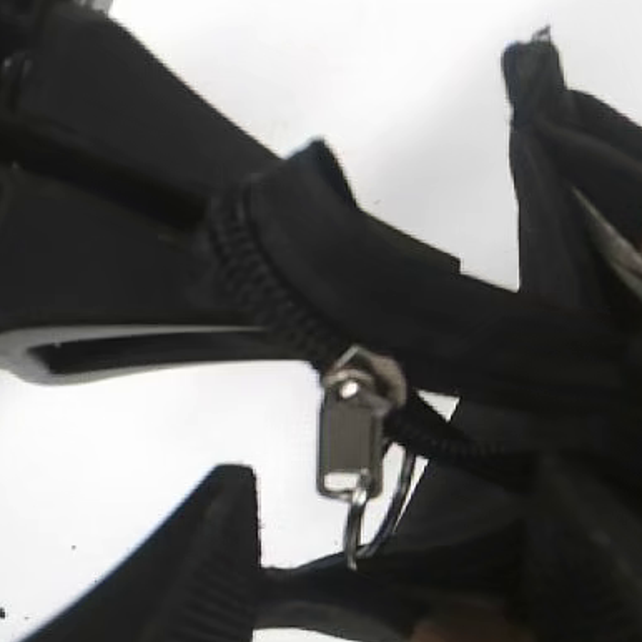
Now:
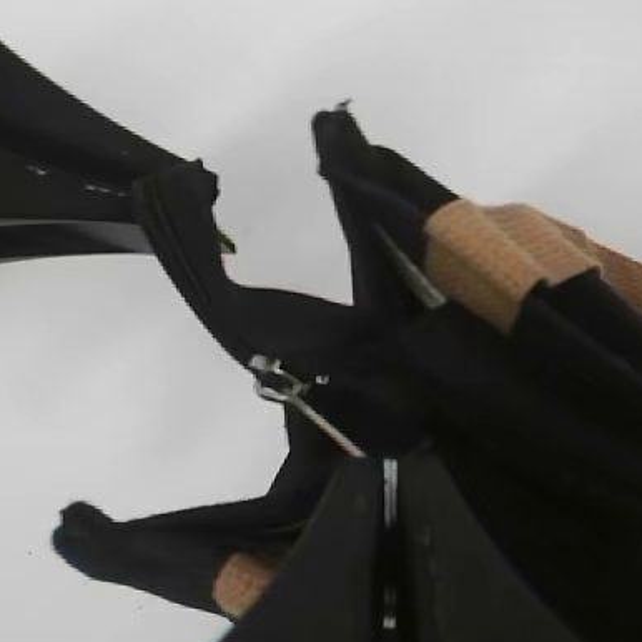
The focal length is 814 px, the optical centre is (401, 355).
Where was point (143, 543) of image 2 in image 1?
[305, 601]
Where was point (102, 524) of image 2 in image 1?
[255, 577]
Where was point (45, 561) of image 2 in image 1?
hidden
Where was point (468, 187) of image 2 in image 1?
hidden
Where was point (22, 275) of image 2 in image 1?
hidden
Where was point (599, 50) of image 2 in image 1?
out of view
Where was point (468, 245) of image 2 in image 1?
out of view
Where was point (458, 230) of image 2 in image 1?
out of view
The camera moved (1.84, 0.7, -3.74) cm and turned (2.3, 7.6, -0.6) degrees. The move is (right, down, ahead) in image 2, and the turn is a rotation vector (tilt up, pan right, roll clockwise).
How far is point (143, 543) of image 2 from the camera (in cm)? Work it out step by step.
In image 1: (305, 601)
Lens distortion: small
Without the rotation = (305, 601) rotated by (-2.3, -7.6, 0.6) degrees = (188, 642)
Shift in y = 642 - 543 = 99 px
Pixels from centre = 642 - 355 = 287 px
Depth = (focal length * move down - pixels from centre * move ahead) / shift = (814 * 0.7 - 287 * (-3.74)) / 99 = (569.8 - (-1073.38)) / 99 = 1643.18 / 99 = 16.6 cm
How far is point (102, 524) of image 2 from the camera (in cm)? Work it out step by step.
In image 1: (255, 577)
Lens distortion: small
Without the rotation = (255, 577) rotated by (-2.3, -7.6, 0.6) degrees = (135, 619)
Shift in y = 619 - 524 = 95 px
Pixels from centre = 619 - 355 = 264 px
Depth = (focal length * move down - pixels from centre * move ahead) / shift = (814 * 0.7 - 264 * (-3.74)) / 95 = (569.8 - (-987.36)) / 95 = 1557.16 / 95 = 16.4 cm
